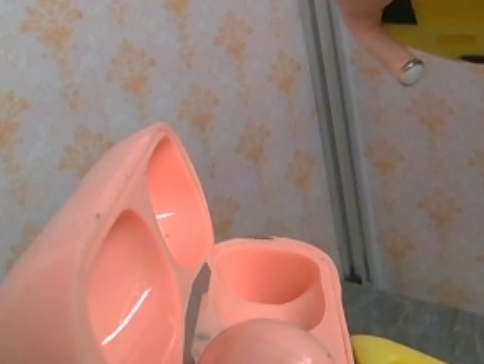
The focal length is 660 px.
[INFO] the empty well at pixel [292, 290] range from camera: 0.10m
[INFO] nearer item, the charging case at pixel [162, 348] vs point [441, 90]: the charging case at pixel [162, 348]
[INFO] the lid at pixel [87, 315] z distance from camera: 0.06m
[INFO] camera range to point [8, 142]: 0.54m
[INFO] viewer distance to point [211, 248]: 0.10m
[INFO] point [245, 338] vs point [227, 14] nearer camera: point [245, 338]
